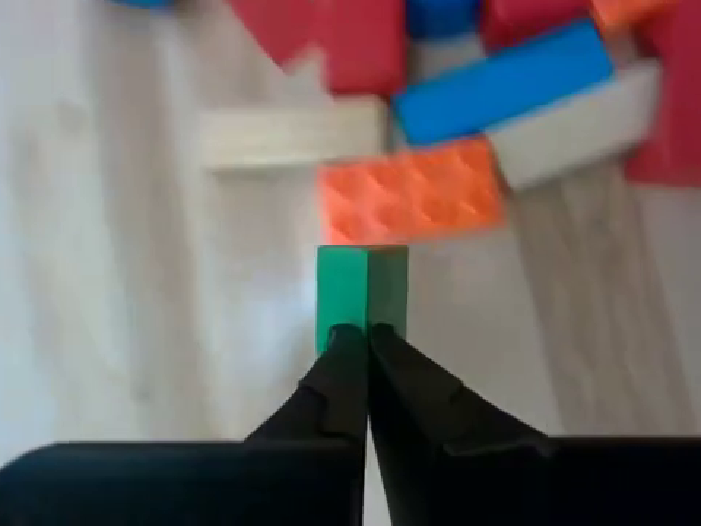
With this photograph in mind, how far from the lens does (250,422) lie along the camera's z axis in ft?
0.635

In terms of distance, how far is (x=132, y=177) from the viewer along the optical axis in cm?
20.6

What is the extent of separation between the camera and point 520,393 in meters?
0.185

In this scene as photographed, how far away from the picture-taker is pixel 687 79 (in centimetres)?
15.9

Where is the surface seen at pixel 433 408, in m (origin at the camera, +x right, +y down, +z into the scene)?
(0.011, 0.021, 0.067)

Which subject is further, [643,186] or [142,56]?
[142,56]

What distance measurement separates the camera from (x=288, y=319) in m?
0.195

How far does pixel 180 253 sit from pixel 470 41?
0.491ft

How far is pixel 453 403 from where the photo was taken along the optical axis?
69mm

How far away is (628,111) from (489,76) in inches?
1.94

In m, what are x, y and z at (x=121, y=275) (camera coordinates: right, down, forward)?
(-0.102, 0.006, 0.203)

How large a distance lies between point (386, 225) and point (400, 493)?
10.8 centimetres

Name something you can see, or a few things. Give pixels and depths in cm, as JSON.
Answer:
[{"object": "small green block", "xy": [361, 285], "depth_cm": 11.4}]

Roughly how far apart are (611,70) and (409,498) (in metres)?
0.169

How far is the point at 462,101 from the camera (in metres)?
0.179

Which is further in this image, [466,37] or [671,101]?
[466,37]

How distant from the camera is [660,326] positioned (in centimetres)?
18.2

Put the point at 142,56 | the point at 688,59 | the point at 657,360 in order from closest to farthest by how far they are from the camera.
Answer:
the point at 688,59, the point at 657,360, the point at 142,56
